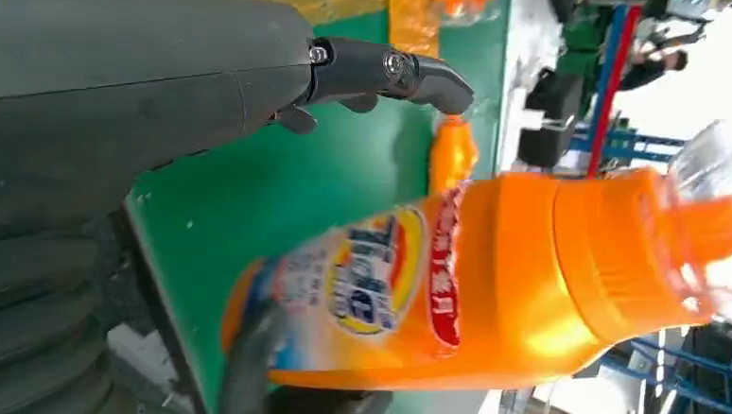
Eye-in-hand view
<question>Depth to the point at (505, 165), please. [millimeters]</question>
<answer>974 mm</answer>
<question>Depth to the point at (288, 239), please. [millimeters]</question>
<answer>417 mm</answer>
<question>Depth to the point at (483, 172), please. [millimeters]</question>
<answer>867 mm</answer>
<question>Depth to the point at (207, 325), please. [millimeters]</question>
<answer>362 mm</answer>
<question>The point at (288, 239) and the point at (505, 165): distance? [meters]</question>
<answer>0.703 m</answer>
